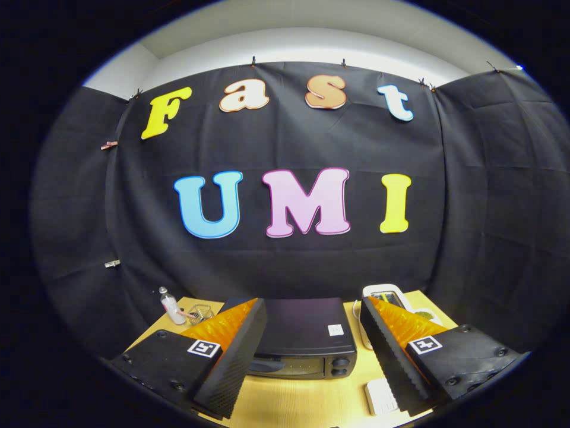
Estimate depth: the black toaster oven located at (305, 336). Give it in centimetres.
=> 32.2 cm
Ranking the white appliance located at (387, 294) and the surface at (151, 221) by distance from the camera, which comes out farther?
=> the surface at (151, 221)
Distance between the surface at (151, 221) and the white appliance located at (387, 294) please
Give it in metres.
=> 1.017 m
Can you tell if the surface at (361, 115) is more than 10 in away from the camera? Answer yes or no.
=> yes
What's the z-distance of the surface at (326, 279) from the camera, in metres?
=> 0.809 m
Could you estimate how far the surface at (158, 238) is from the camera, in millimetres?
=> 771 mm
